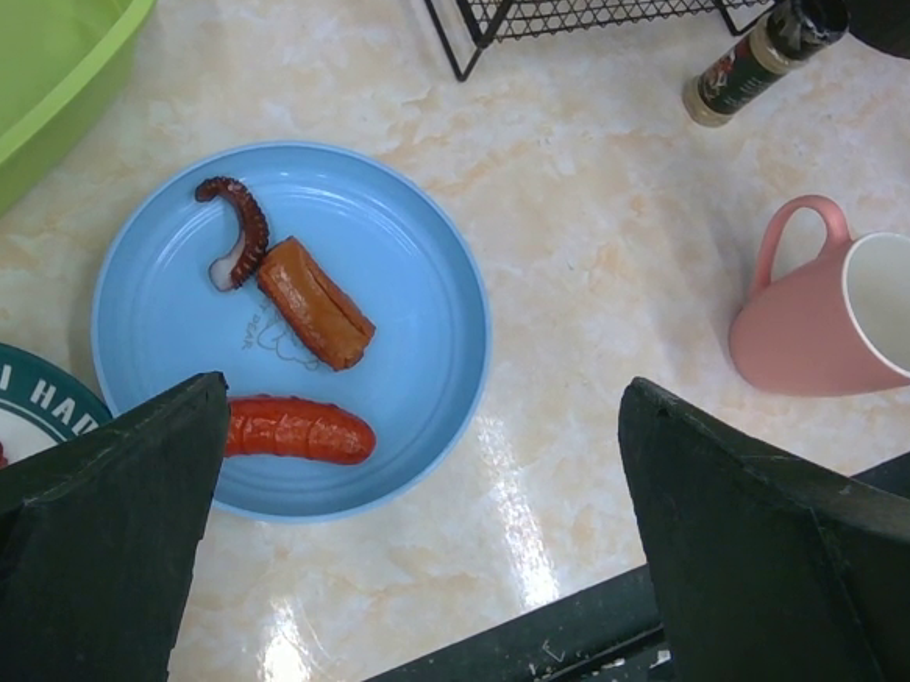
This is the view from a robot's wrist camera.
(1) If the robot pushed the red sausage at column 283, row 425 sideways toward the spice bottle at column 803, row 25, would it push to the right or left, as seen by the camera?
Solution: Right
(2) Once the picture is rotated 180 degrees, which would have the larger top-origin y pixel value, the red sausage or the spice bottle at column 803, row 25?
Solution: The spice bottle
(3) Measuring in pixels up from the bottom edge of the photo, is the spice bottle at column 803, row 25 at a greater height than the pink mug?
Solution: Yes
(4) In standard image pixel coordinates, would the check x(the red sausage) < x(the pink mug) pass?
Solution: Yes
(5) Is nudging the spice bottle at column 803, row 25 to the left in the camera frame the way to close the gap between it and the gripper?
Solution: Yes
